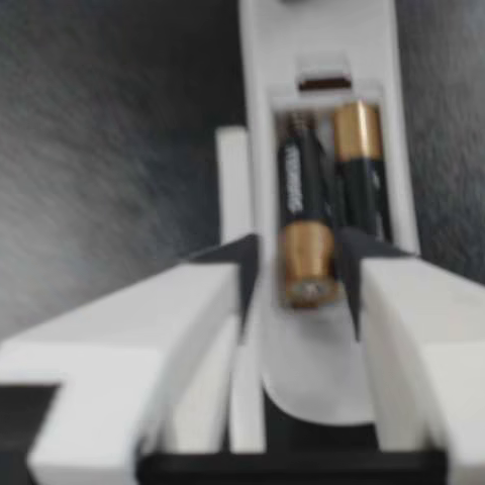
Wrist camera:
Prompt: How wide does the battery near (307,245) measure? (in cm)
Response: approx. 1.3cm

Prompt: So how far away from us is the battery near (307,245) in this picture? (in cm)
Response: approx. 16.1cm

